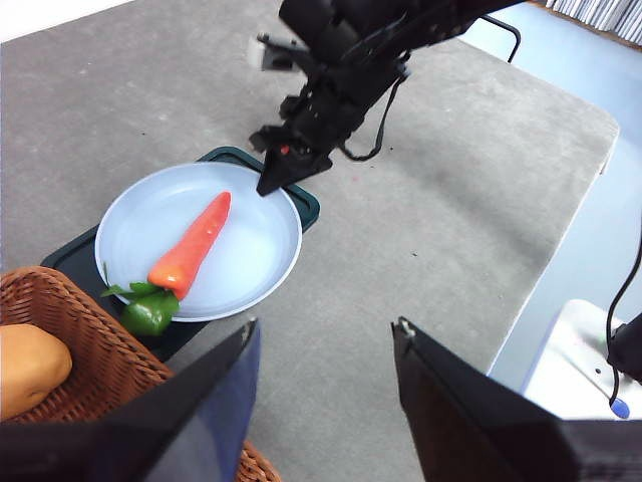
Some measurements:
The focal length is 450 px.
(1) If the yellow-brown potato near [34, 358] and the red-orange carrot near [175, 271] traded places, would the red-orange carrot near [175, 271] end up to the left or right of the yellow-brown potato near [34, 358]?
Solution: left
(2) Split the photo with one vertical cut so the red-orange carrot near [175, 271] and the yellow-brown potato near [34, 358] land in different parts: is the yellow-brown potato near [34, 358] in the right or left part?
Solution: left
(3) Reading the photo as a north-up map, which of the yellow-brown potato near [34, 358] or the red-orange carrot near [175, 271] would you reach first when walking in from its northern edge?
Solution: the red-orange carrot
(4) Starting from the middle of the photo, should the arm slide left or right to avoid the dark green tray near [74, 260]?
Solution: right
